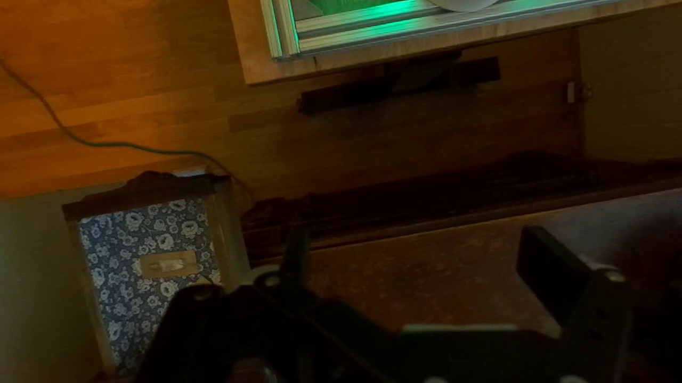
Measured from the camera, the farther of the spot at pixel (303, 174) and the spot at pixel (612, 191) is the spot at pixel (303, 174).
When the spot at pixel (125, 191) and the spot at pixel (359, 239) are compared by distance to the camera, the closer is the spot at pixel (125, 191).
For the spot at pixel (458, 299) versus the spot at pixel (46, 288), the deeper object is the spot at pixel (46, 288).
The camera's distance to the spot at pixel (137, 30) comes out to 135.4 cm.
